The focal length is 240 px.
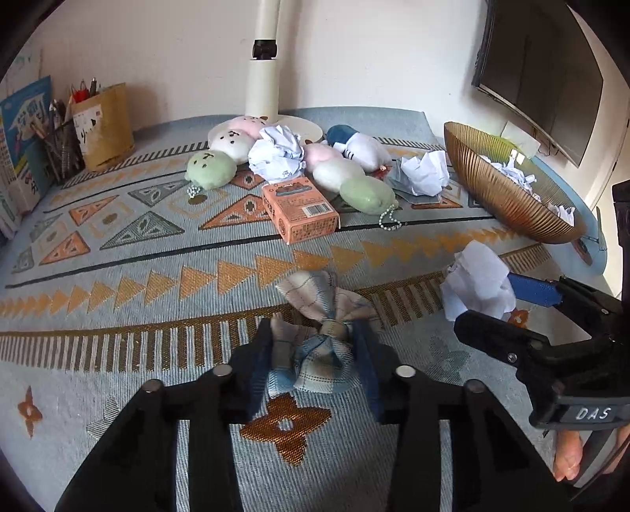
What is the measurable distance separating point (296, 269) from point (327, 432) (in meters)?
0.103

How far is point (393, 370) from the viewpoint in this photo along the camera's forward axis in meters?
0.078

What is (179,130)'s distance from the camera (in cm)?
31.3

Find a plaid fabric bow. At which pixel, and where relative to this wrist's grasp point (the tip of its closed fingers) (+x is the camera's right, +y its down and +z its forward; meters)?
[319,335], offset (0.004, 0.000, -0.018)

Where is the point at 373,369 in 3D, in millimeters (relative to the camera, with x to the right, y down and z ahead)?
(22, 38, 79)

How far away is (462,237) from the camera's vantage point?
0.692ft

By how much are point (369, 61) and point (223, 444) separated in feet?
1.650

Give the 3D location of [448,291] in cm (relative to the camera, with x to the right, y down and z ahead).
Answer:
(8.8, 1.9, 13.9)

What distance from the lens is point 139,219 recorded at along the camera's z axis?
179 millimetres

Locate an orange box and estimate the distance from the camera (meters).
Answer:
[301, 209], 0.173 meters

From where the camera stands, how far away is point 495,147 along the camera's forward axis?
30.6cm

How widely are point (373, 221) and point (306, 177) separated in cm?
7.5

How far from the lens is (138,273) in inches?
5.63

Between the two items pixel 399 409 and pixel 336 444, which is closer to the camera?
pixel 399 409

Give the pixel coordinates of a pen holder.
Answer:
(102, 126)

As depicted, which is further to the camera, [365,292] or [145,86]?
[145,86]

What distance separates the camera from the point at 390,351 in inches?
3.49

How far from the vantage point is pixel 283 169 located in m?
0.197

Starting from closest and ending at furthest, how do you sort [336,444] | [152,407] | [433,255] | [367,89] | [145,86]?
[152,407], [336,444], [433,255], [145,86], [367,89]

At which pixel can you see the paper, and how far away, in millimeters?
[477, 284], 122 millimeters

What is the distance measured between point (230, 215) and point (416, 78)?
458mm

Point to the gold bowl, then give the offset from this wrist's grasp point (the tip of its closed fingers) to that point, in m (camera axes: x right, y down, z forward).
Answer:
(496, 189), offset (0.195, -0.112, 0.062)
